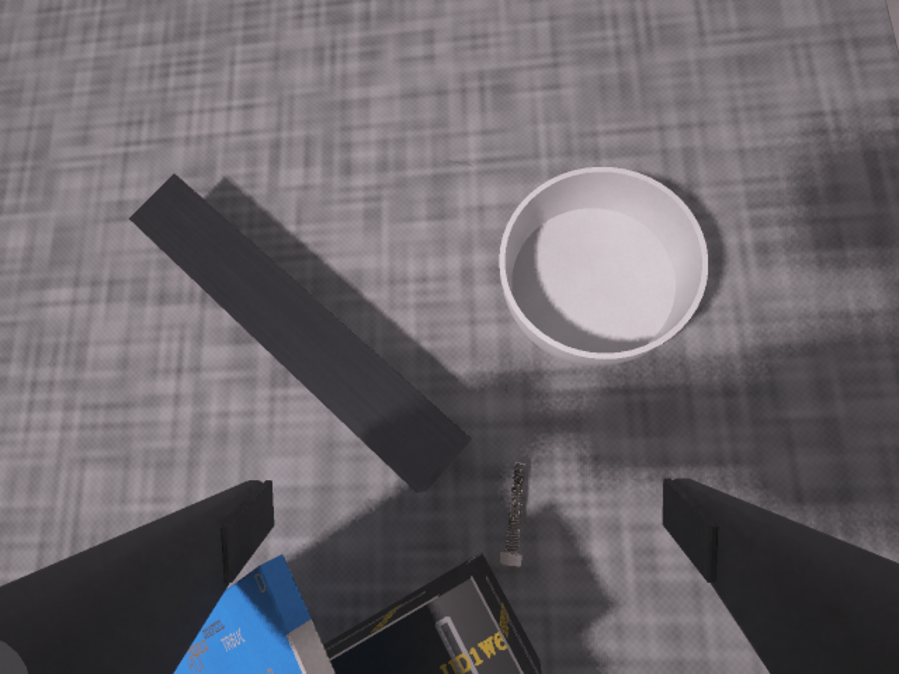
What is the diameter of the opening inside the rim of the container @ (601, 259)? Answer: 2.6 in.
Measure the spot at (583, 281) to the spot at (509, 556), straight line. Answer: 4.2 in.
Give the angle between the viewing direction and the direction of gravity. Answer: 15°.
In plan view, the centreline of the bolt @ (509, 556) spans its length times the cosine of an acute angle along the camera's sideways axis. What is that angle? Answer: 83°.
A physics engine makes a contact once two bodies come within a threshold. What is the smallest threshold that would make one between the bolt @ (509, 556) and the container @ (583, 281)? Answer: 1.6 in.
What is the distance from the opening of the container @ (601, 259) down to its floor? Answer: 1.0 in.
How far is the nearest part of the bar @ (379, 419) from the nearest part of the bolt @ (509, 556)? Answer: 0.7 in.
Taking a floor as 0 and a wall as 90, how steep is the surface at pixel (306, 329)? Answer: 0°.
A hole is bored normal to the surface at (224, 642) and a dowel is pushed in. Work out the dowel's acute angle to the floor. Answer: 51°.
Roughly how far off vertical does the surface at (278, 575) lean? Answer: 39°.
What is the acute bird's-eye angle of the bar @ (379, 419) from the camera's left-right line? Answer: 42°.
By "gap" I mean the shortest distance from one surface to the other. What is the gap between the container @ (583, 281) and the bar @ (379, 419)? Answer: 1.6 in.
